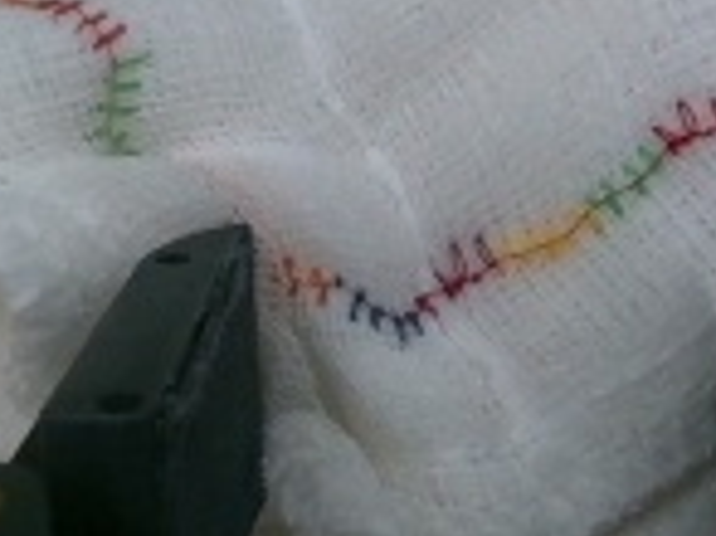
Work out how far pixel (31, 187) is from the camera's viewpoint.
A. 6.9 in B. 3.6 in
=> B
Has pixel (7, 60) got more than 8 in of space between it and the camera?
A. Yes B. No
=> B
What is the depth value of pixel (153, 226)?
A. 3.7 in B. 7.1 in
=> A
Estimate the camera's range to pixel (148, 236).
A. 3.6 in B. 6.6 in C. 2.0 in
=> A
